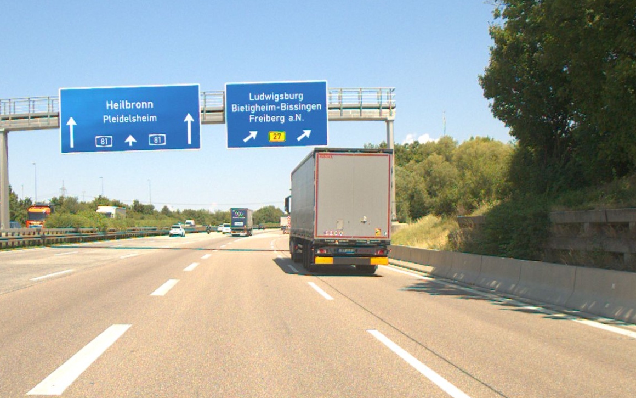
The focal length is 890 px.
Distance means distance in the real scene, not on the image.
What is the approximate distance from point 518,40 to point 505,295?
904cm

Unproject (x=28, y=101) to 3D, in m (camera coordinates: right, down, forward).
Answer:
(-18.93, -6.07, 56.85)

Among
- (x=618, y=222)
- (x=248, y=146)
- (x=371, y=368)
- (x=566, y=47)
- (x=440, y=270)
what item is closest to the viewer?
(x=371, y=368)

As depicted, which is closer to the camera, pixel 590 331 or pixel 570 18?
pixel 590 331

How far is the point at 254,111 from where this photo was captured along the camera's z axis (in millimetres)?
56442

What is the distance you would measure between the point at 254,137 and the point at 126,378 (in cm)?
4790

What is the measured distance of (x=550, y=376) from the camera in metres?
9.63

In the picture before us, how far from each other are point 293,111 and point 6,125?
18.4 meters

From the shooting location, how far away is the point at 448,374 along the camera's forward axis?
9577mm

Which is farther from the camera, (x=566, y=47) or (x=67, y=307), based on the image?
(x=566, y=47)

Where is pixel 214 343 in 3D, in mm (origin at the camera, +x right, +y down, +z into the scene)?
(-1378, 1838, 11705)

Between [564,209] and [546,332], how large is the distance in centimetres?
1002

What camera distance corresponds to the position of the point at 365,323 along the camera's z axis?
1462cm

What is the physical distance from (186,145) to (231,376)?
47771 mm

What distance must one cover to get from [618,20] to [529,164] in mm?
6428

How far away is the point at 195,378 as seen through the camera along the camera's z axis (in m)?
8.93

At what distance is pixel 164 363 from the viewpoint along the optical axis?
9930 mm

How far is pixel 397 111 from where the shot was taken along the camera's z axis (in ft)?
188

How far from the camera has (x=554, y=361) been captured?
35.3 feet

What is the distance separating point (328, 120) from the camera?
56.3m

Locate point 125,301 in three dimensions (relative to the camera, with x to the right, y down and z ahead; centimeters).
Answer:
(-399, 202, 1812)

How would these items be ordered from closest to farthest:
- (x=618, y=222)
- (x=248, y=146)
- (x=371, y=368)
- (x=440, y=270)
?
1. (x=371, y=368)
2. (x=618, y=222)
3. (x=440, y=270)
4. (x=248, y=146)

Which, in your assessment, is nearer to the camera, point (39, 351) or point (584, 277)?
point (39, 351)
